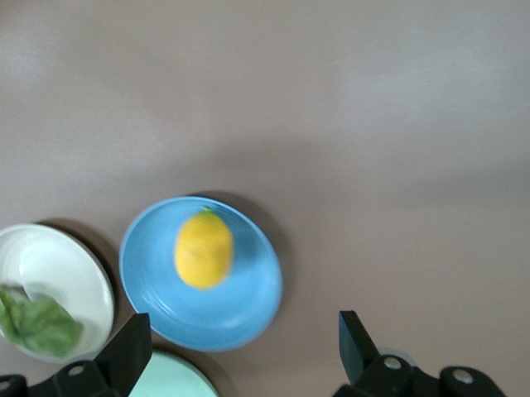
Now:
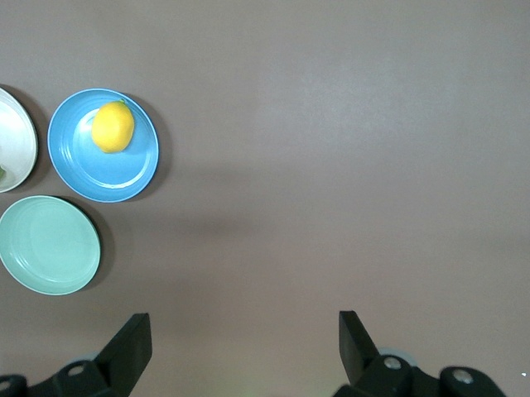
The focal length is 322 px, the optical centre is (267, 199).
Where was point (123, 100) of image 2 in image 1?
[208, 207]
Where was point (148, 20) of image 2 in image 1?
[216, 80]
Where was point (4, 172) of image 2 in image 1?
[81, 324]
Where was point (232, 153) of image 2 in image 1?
[384, 239]
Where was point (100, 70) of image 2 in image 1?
[166, 168]
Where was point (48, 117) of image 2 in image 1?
[116, 246]
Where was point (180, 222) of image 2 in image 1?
[323, 349]
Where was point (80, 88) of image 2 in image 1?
[146, 199]
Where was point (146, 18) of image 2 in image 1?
[213, 78]
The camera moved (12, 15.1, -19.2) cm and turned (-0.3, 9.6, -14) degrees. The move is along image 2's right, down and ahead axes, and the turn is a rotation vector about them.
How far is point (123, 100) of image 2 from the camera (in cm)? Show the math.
In image 1: (208, 207)
Lens distortion: small
Without the rotation = (208, 207) rotated by (0.3, -9.6, 14) degrees = (150, 184)
Shift in y = 184 - 100 = 84 px
Pixels from centre = 184 - 199 = -15 px
Depth = (focal length * move down - pixels from centre * move ahead) / shift = (322 * 15.1 - (-15) * (-19.2)) / 84 = (4862.2 - 288) / 84 = 4574.2 / 84 = 54.5 cm
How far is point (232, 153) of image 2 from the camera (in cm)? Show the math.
In image 1: (384, 239)
Lens distortion: small
Without the rotation = (384, 239) rotated by (0.3, -9.6, 14) degrees = (314, 255)
Shift in y = 255 - 153 = 102 px
Pixels from centre = 255 - 199 = 56 px
Depth = (focal length * move down - pixels from centre * move ahead) / shift = (322 * 15.1 - 56 * (-19.2)) / 102 = (4862.2 - (-1075.2)) / 102 = 5937.4 / 102 = 58.2 cm
